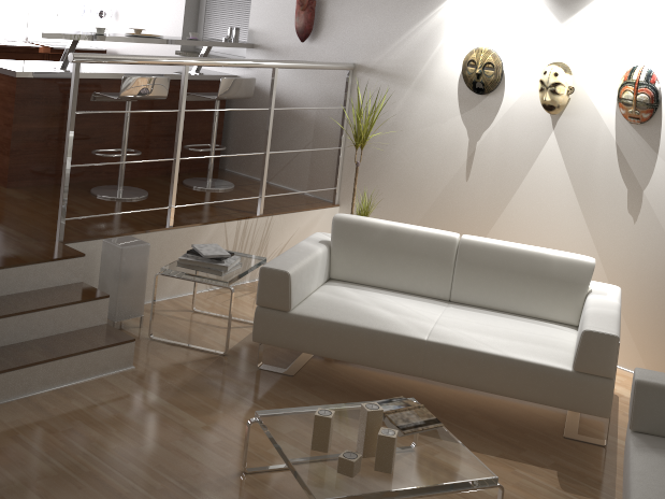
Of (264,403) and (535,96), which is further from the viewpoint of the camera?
(535,96)

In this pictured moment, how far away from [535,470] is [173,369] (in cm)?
185

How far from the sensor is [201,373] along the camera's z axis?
5019mm

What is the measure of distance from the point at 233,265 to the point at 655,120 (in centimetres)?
252

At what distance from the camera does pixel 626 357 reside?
565 cm

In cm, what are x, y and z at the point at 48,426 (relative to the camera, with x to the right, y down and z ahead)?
(-121, 73, 433)

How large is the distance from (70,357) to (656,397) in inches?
104

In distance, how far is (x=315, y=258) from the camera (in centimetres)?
519

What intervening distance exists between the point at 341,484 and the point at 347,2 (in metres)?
4.09

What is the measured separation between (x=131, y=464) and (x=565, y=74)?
3247mm

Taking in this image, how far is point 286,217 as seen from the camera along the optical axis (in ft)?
21.8

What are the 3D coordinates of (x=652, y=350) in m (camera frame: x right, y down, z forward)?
(1.83, 0.56, 5.53)

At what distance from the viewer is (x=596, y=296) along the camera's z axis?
4.96 meters

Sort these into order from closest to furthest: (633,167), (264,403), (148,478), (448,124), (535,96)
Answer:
1. (148,478)
2. (264,403)
3. (633,167)
4. (535,96)
5. (448,124)

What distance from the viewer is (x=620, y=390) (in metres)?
5.36

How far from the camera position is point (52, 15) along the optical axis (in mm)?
8820

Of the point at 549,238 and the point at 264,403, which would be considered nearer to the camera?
the point at 264,403

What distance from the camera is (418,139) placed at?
254 inches

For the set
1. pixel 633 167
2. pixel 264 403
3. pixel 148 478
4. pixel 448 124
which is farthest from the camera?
pixel 448 124

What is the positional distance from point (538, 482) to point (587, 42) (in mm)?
2592

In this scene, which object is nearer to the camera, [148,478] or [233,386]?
[148,478]

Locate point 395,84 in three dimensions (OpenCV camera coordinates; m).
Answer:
(0.44, -1.14, 6.53)

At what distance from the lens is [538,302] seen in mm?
5097
